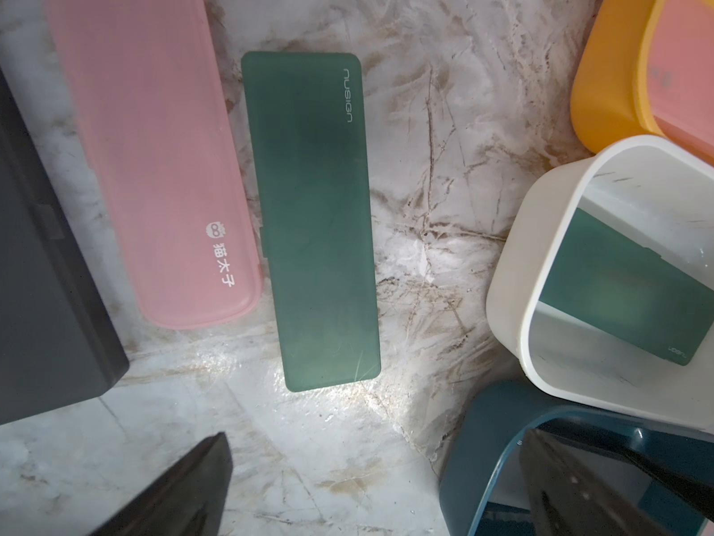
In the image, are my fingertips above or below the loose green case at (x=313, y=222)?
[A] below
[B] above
[A] below
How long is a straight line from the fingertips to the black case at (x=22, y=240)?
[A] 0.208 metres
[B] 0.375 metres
[A] 0.208 metres
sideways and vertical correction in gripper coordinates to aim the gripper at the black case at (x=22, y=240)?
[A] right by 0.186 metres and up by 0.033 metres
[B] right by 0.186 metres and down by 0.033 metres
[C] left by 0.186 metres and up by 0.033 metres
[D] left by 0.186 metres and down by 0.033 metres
[C] left by 0.186 metres and up by 0.033 metres
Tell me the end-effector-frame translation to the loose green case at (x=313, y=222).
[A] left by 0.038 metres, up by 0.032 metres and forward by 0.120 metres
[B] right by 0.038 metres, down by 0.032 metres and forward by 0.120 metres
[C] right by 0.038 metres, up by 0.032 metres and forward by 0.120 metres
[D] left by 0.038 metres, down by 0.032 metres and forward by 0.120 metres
[A] left by 0.038 metres, up by 0.032 metres and forward by 0.120 metres
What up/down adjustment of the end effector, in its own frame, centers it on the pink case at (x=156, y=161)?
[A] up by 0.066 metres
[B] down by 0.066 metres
[A] up by 0.066 metres
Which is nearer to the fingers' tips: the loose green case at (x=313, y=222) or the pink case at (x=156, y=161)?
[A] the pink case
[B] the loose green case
[B] the loose green case
